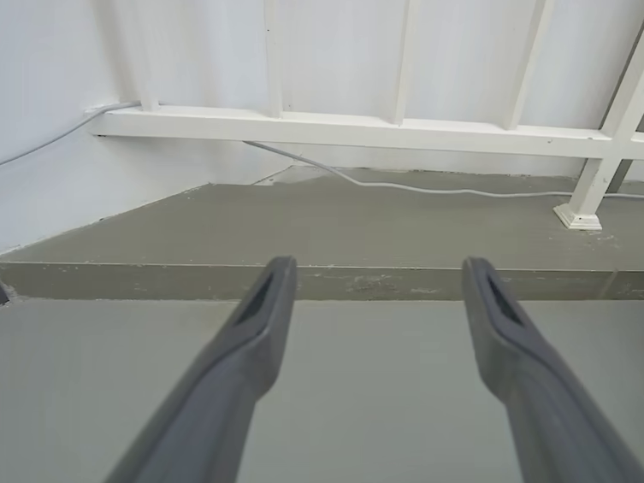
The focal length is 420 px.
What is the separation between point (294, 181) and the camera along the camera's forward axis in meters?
0.883

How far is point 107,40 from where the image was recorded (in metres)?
0.614

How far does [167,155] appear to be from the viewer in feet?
2.544

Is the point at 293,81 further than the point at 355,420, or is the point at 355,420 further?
the point at 293,81

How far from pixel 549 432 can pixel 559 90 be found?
1001 mm

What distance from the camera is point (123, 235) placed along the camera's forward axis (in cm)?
72.5

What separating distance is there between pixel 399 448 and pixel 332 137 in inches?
18.22

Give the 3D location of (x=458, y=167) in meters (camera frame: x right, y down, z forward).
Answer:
(0.322, -0.177, 0.964)

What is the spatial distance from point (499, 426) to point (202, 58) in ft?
2.421

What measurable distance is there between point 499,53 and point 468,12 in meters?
0.107

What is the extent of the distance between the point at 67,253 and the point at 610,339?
88.7 cm

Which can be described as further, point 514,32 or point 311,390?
point 514,32

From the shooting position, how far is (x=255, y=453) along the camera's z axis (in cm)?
51.1

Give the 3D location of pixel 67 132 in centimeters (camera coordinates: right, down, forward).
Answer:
(-36.9, -15.9, 63.7)

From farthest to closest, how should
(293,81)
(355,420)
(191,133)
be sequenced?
(293,81), (191,133), (355,420)

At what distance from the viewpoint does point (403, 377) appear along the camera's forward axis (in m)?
0.595

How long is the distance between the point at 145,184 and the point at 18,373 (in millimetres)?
350

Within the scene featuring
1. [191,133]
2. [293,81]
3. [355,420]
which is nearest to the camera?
[355,420]

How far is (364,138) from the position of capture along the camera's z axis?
0.665m

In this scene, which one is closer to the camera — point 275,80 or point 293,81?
point 275,80

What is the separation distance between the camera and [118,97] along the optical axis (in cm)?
66.5

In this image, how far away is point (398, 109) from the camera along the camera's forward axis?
65.7 cm

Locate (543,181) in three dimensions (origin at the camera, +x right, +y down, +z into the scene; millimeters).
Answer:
(516, -141, 931)
